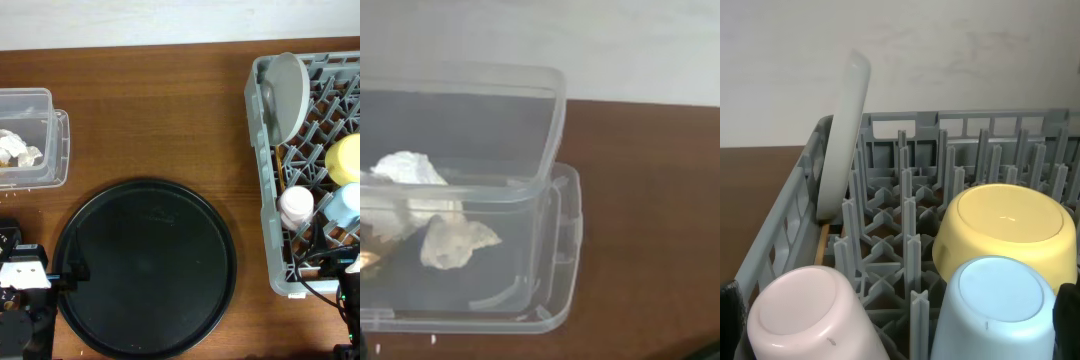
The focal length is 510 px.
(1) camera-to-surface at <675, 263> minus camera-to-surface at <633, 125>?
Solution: -200mm
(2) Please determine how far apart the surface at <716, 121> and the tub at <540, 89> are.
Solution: 261mm
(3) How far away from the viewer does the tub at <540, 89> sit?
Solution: 416mm
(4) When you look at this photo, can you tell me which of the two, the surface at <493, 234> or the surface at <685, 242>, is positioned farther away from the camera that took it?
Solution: the surface at <685, 242>
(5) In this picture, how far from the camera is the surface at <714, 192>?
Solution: 448mm
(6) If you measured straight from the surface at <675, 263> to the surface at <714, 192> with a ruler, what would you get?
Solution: 112mm
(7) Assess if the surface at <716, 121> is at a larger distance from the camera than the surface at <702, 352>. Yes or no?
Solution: yes
